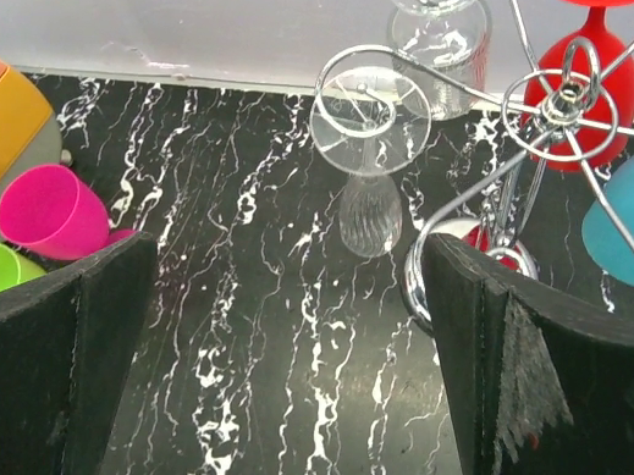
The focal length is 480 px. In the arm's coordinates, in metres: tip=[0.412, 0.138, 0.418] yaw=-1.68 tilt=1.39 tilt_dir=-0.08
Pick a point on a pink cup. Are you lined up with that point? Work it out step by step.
Pink cup: at (51, 215)
Going straight down, the gripper lands at: (357, 386)
Error right in the image ≈ -0.308 m
Error up in the image ≈ 0.162 m
Image right, in the arm's axes = (cos(yaw), sin(yaw)) = (cos(-1.68), sin(-1.68)) = (-0.109, -0.994)
Image up, in the arm's axes = (-sin(yaw), cos(yaw)) = (0.994, -0.109)
Move = error right × image right + error up × image up = -0.308 × (-0.109, -0.994) + 0.162 × (0.994, -0.109) = (0.195, 0.288) m
Goal = tip + move = (0.412, 0.138) + (0.195, 0.288) = (0.607, 0.426) m
Distance to move = √(0.195² + 0.288²) = 0.348 m
Lined up (within 0.02 m)? 0.348 ≥ 0.02, so no
